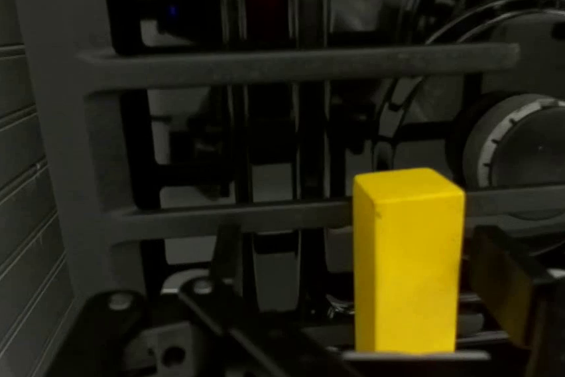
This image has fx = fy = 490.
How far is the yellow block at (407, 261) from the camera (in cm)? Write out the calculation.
True size ≈ 3.3 cm
Opposite edges: (353, 261), (461, 261)
Apparent size = 461 - 353 = 108 px
Distance from the camera = focal length * true size / apparent size = 490 * 3.3 / 108 = 15.0 cm
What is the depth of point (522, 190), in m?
0.173
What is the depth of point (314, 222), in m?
0.169
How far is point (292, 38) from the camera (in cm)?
18.4
